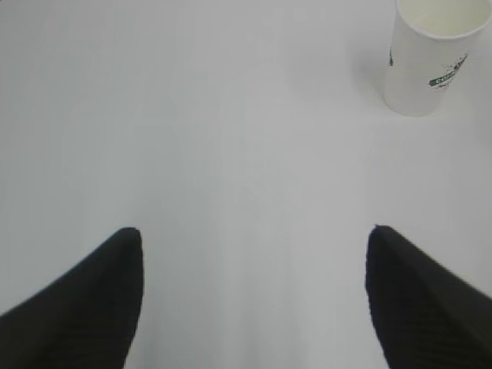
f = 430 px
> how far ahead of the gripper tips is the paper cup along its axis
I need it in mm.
approx. 341 millimetres
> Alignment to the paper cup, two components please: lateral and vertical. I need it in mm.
right: 188 millimetres, up: 46 millimetres
